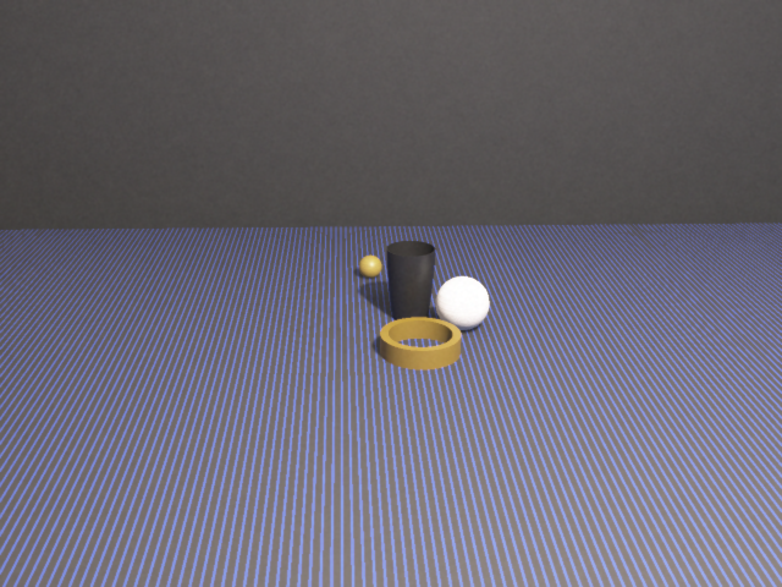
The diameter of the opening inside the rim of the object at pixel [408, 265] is 2 inches.
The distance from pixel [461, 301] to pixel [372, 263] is 9 inches.
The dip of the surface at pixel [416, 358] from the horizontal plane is 90°.
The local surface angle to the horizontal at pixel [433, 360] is 90°.
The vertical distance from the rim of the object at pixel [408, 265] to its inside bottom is 3 inches.
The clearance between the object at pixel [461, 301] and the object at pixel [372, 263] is 6 inches.
